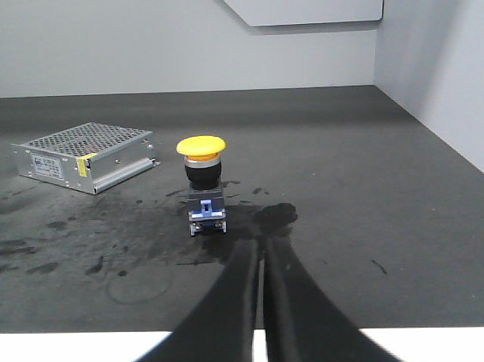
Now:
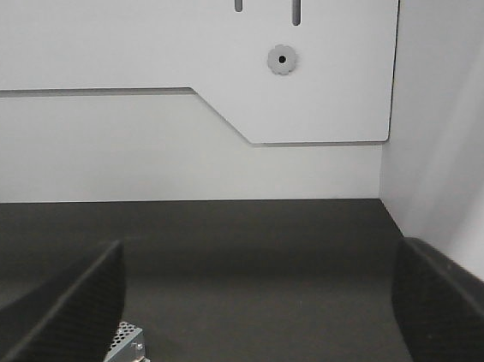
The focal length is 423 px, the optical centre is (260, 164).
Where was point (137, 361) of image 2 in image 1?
[148, 159]
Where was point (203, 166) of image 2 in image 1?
[204, 54]
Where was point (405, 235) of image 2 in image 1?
[396, 100]
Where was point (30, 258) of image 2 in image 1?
[43, 120]
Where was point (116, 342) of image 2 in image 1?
[129, 137]
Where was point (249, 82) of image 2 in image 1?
out of view
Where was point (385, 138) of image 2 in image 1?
[379, 17]
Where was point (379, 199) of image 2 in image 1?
[373, 85]
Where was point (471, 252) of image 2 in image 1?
[452, 64]
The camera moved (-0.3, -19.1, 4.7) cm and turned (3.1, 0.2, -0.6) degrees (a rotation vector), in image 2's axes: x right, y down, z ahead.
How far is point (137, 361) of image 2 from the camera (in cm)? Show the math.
Match in image 1: (148, 159)
Lens distortion: small
Corrected for the turn = (148, 159) rotated by (-3.1, -0.2, 0.6) degrees = (146, 181)
Disparity in y = 181 - 361 = -180 px
Pixels from centre = 181 - 164 = 17 px
Depth = (focal length * move down - pixels from centre * move ahead) / disparity = (423 * (-19.1) - 17 * 4.7) / (-180) = (-8079.3 - 79.9) / (-180) = -8159.2 / (-180) = 45.3 cm
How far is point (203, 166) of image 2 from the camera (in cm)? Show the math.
Match in image 1: (204, 54)
Lens distortion: small
Corrected for the turn = (204, 54) rotated by (-3.1, -0.2, 0.6) degrees = (204, 77)
Disparity in y = 77 - 166 = -89 px
Pixels from centre = 77 - 164 = -87 px
Depth = (focal length * move down - pixels from centre * move ahead) / disparity = (423 * (-19.1) - (-87) * 4.7) / (-89) = (-8079.3 - (-408.9)) / (-89) = -7670.4 / (-89) = 86.2 cm
